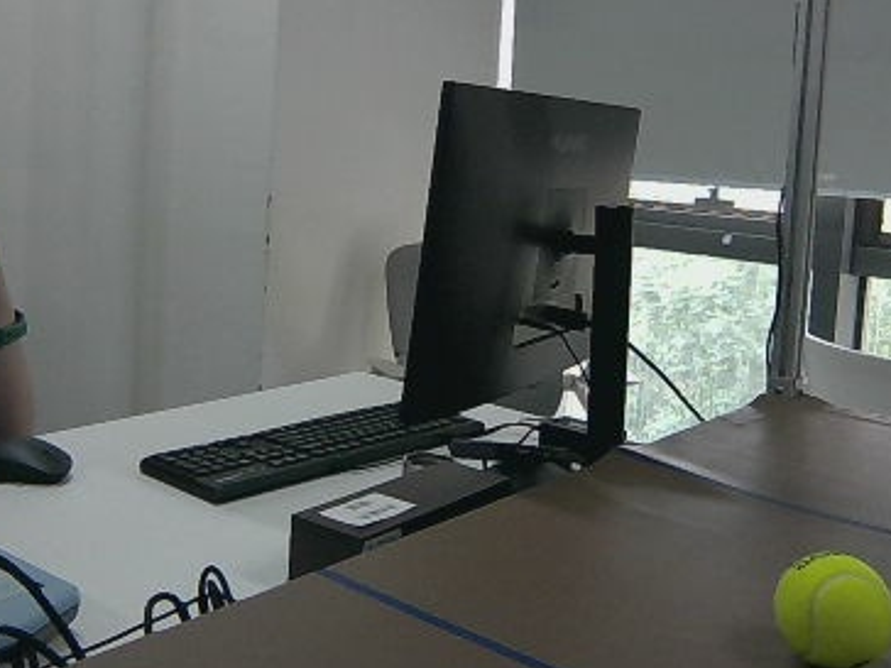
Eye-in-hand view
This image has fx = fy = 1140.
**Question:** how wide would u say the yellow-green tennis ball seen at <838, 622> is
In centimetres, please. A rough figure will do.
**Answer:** 7cm

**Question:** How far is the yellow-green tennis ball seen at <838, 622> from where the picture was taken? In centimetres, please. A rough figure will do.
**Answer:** 65cm

